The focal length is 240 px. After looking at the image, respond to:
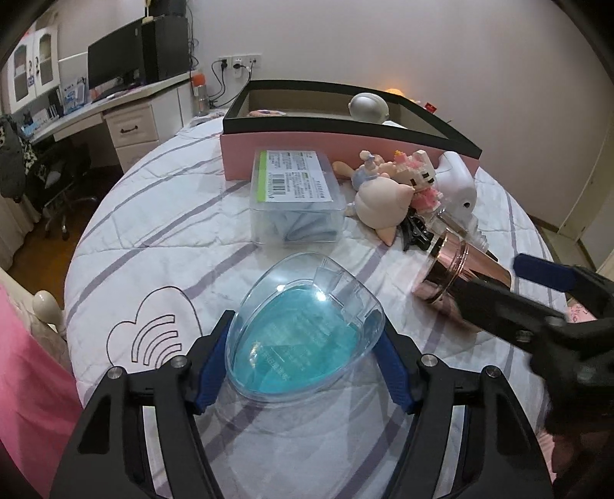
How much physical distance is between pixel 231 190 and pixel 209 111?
130.1 cm

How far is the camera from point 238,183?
0.197 meters

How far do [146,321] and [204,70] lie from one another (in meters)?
1.495

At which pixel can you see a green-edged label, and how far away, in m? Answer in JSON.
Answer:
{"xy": [295, 195], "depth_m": 0.140}

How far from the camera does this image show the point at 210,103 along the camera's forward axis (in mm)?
1153

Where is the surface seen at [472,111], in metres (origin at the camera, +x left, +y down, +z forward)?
(-1.124, -0.931, 1.034)

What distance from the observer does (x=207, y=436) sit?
7.5cm

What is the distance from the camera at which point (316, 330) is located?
0.305ft

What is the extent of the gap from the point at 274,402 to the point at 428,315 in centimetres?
10.0

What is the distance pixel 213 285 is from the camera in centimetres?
12.9

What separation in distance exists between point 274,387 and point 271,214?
92 millimetres

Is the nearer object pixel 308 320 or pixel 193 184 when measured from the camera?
pixel 308 320

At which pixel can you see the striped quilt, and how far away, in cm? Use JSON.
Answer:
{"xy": [153, 214], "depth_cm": 16.3}

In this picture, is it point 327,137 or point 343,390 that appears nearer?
point 343,390

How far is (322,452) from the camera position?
0.076 m

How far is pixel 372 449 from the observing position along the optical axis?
7.6 centimetres

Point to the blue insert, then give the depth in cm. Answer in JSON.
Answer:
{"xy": [302, 334], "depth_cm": 9.1}

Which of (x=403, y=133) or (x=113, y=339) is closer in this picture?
(x=113, y=339)

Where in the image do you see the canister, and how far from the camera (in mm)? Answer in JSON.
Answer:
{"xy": [449, 276], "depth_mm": 106}

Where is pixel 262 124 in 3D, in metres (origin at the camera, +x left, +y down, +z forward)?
(0.032, -0.105, 0.171)

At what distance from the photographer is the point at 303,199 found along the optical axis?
0.453ft
